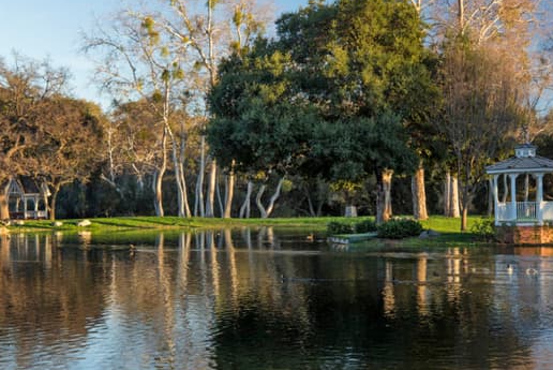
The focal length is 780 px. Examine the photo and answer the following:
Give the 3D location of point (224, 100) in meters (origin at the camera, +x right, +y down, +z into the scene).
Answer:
(-3.08, -4.99, 45.90)

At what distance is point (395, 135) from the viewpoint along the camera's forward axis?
4199 cm

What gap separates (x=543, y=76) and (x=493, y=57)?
1904 centimetres

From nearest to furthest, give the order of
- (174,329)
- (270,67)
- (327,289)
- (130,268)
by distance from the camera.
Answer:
(174,329) → (327,289) → (130,268) → (270,67)

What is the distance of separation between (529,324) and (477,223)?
24.9m

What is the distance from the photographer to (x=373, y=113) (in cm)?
4345

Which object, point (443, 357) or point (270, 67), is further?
point (270, 67)

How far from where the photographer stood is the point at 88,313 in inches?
728

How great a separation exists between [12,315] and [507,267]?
17.1m

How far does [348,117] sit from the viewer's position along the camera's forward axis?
43599 millimetres

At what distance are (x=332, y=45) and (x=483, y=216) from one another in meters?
22.3

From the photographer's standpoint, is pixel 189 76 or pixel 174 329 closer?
pixel 174 329

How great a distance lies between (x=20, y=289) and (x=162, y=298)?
516 centimetres

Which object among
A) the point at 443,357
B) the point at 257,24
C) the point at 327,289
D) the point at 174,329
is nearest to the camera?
the point at 443,357

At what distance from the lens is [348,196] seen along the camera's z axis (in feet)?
251

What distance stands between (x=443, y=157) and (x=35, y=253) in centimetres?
2418

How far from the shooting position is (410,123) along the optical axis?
46.8m

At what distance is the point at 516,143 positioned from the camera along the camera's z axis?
53966mm

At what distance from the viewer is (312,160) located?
43444mm

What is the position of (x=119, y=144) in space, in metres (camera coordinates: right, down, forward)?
(-16.12, -4.19, 78.98)

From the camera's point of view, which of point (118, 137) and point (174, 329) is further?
point (118, 137)

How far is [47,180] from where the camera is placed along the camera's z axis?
76.0 m

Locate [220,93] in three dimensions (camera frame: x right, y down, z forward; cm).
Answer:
(-332, -535, 4577)
